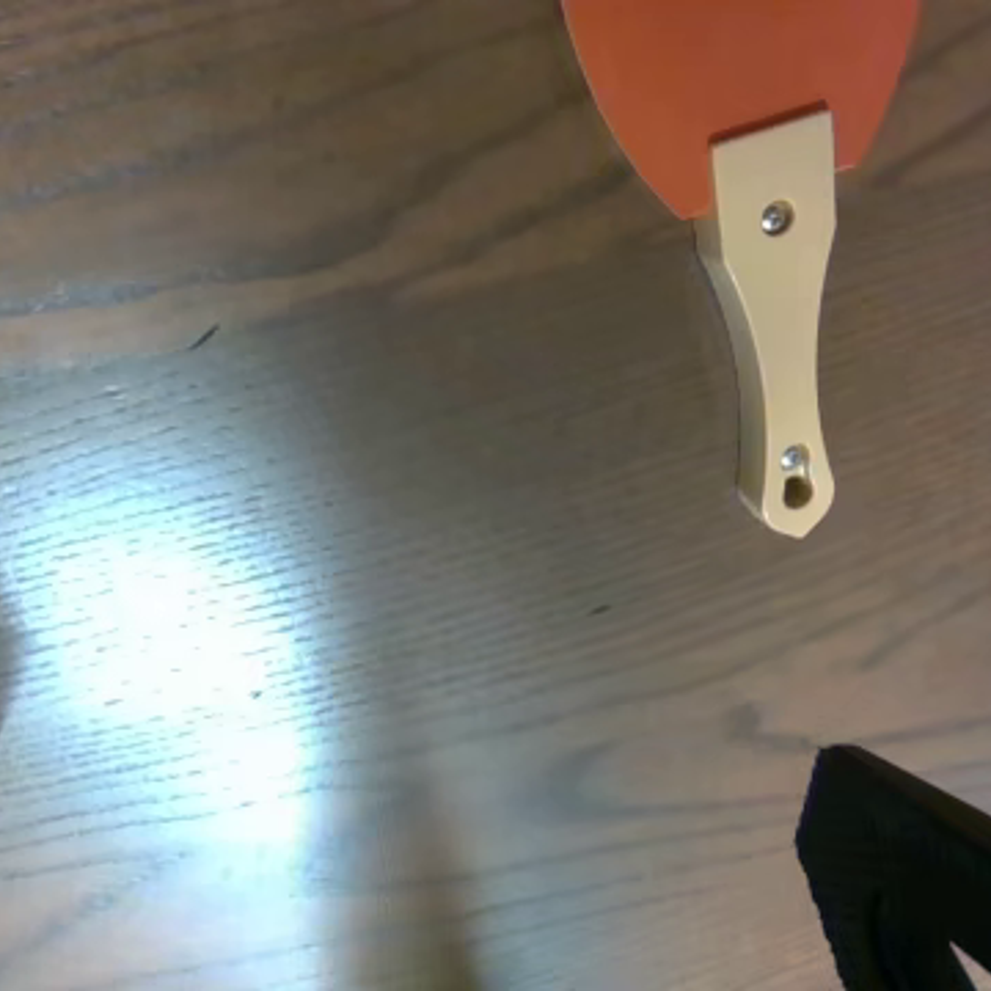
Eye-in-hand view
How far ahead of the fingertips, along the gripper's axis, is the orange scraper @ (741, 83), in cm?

18.2 centimetres.

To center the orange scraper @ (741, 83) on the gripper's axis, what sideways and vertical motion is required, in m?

Right: 0.095 metres and up: 0.072 metres.

